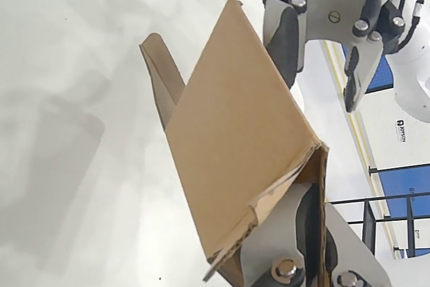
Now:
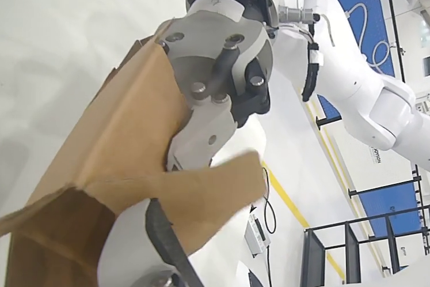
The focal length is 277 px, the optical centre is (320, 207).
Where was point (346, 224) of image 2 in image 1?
[366, 201]
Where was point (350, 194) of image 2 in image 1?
[370, 172]
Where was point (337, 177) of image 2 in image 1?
[359, 153]
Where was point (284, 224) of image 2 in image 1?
hidden
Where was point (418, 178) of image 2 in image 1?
out of view
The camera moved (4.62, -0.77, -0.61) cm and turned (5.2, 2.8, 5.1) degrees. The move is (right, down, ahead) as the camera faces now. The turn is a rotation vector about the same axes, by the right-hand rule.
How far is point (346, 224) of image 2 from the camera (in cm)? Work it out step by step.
Match in image 1: (366, 201)
Lens distortion: small
Without the rotation = (366, 201) rotated by (-5.2, -2.8, -5.1) degrees = (353, 223)
Shift in x = 353 − 346 = 7 px, too small to triangulate
Depth ≈ 231.1 cm
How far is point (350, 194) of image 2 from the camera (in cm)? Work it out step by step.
Match in image 1: (370, 172)
Lens distortion: small
Without the rotation = (370, 172) rotated by (-5.2, -2.8, -5.1) degrees = (354, 194)
Shift in x = 354 − 350 = 4 px, too small to triangulate
Depth ≈ 394.9 cm
